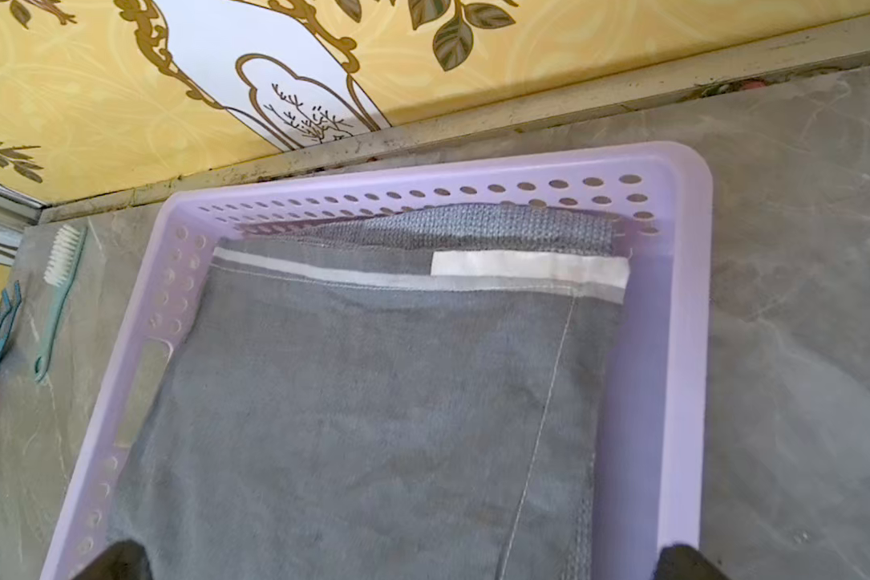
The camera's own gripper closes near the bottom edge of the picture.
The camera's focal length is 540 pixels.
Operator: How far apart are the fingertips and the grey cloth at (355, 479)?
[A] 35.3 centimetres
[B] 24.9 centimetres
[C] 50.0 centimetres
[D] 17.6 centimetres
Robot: [D]
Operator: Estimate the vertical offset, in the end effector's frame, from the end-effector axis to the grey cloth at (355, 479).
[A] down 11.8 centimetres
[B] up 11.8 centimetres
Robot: [A]
